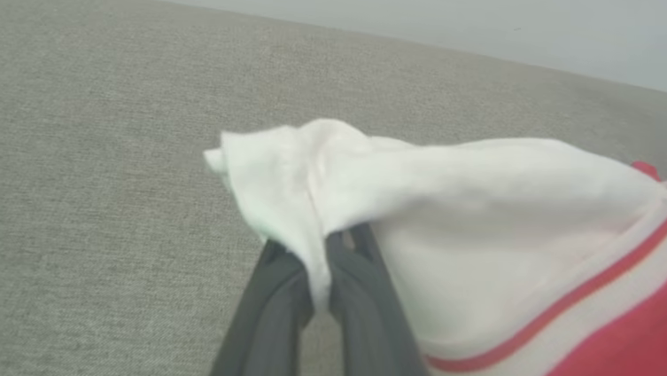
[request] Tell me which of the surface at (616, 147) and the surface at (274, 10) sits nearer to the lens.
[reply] surface at (616, 147)
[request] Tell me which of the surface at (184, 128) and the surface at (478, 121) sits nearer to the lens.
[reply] surface at (184, 128)
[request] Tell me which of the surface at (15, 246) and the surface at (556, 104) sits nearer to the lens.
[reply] surface at (15, 246)
